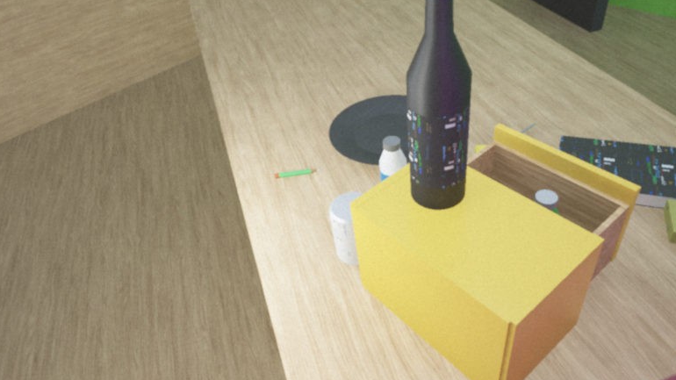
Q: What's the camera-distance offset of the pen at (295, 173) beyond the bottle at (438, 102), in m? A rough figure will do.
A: 0.49 m
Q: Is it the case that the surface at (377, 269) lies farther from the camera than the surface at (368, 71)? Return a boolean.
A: false
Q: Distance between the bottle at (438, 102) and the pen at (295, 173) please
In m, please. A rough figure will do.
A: 0.53 m
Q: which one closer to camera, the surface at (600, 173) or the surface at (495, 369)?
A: the surface at (495, 369)
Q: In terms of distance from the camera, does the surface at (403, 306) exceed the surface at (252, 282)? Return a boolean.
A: false
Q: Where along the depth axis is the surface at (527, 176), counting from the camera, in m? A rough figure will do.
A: 0.82 m
